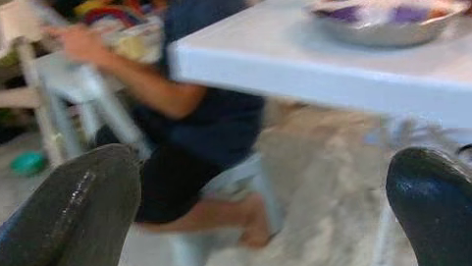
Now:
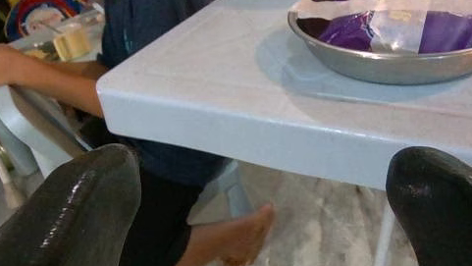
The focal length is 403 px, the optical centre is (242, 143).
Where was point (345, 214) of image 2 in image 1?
[356, 215]
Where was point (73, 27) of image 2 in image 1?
[133, 34]
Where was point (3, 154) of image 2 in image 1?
[59, 140]
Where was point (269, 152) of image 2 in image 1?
[288, 85]
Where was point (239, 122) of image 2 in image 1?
[270, 64]
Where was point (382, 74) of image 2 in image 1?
[363, 39]
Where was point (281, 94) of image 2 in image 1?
[298, 51]
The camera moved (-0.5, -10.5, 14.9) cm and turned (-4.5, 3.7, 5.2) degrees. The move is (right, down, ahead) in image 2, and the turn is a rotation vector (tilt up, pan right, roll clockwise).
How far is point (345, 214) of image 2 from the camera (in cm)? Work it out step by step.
In image 1: (356, 215)
Lens distortion: small
With the camera's turn undone = (356, 215) rotated by (4.5, -3.7, -5.2) degrees = (332, 173)
Disparity in y = 173 - 214 = -41 px
Pixels from centre = 173 - 143 = 30 px
Depth = (focal length * move down - pixels from centre * move ahead) / disparity = (403 * (-10.5) - 30 * 14.9) / (-41) = (-4231.5 - 447) / (-41) = -4678.5 / (-41) = 114.1 cm
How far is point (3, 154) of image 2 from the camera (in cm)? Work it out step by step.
In image 1: (59, 140)
Lens distortion: small
With the camera's turn undone = (59, 140) rotated by (4.5, -3.7, -5.2) degrees = (25, 126)
Disparity in y = 126 - 154 = -28 px
Pixels from centre = 126 - 143 = -17 px
Depth = (focal length * move down - pixels from centre * move ahead) / disparity = (403 * (-10.5) - (-17) * 14.9) / (-28) = (-4231.5 - (-253.3)) / (-28) = -3978.2 / (-28) = 142.1 cm
